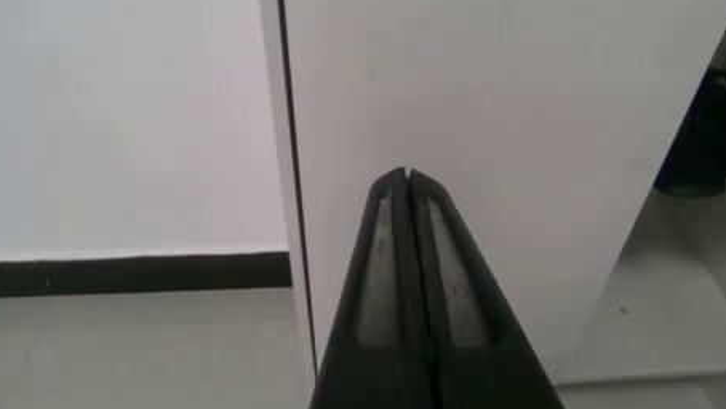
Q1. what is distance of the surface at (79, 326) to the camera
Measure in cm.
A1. 70.6 centimeters

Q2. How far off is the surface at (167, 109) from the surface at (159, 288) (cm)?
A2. 28.6 centimeters

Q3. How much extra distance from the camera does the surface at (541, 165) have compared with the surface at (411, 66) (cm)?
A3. 4.9 centimeters

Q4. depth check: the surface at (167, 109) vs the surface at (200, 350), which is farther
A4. the surface at (200, 350)

